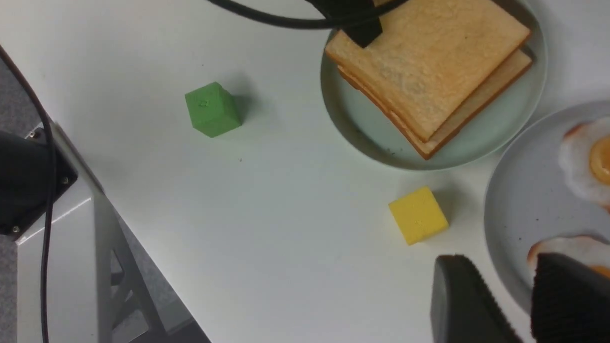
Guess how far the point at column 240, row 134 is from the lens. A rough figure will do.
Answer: Somewhere near 45 centimeters.
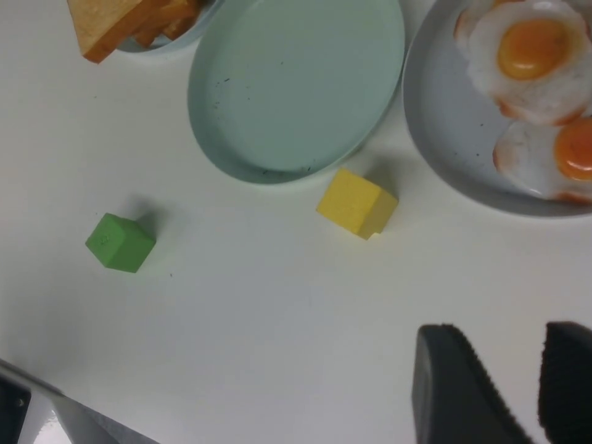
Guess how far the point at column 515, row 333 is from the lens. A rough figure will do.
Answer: Somewhere near 33 centimeters.
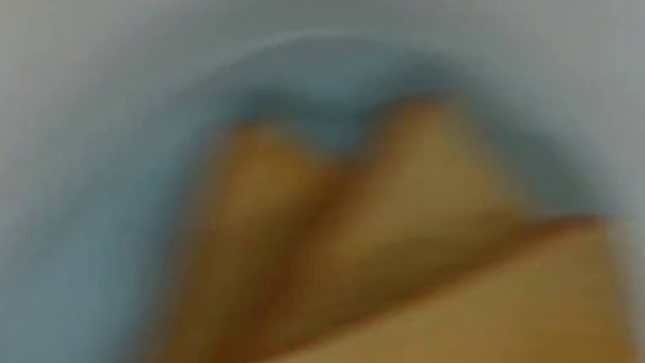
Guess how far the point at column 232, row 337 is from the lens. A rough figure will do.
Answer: Somewhere near 23 centimeters.
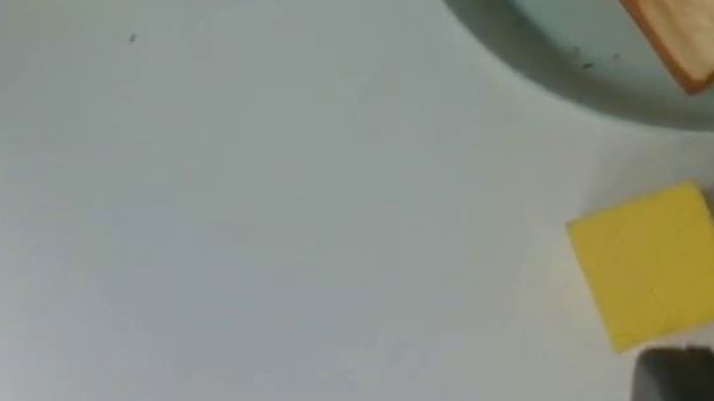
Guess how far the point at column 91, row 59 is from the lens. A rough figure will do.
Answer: Somewhere near 38 centimeters.
